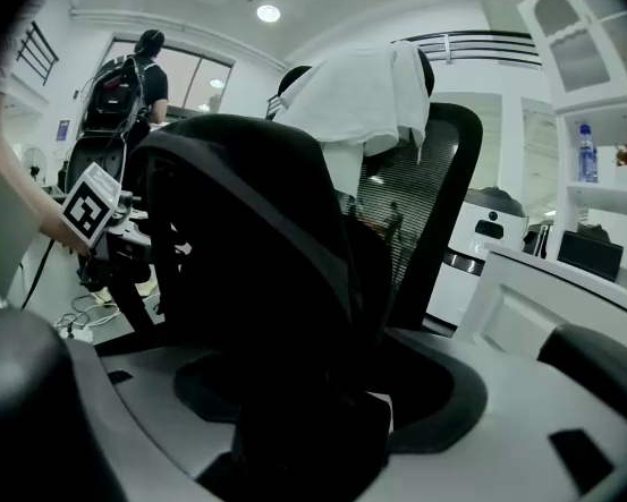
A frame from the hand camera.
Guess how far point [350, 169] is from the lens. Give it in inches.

8.1 inches.

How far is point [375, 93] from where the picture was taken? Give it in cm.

15.9 centimetres.

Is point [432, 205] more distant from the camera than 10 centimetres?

Yes.

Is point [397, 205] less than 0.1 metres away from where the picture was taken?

No.

